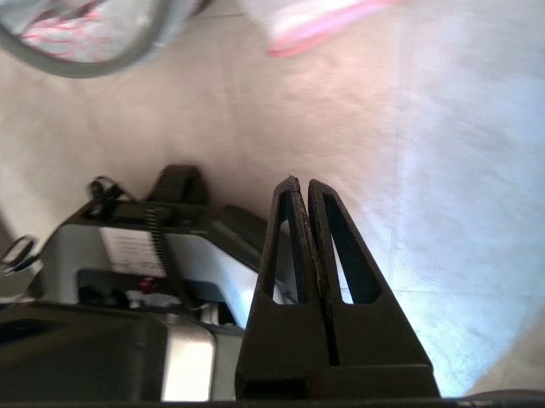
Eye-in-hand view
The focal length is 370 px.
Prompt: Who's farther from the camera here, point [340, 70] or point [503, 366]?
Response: Point [503, 366]

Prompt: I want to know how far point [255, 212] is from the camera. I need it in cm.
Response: Approx. 78 cm

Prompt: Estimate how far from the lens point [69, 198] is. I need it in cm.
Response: Approx. 87 cm

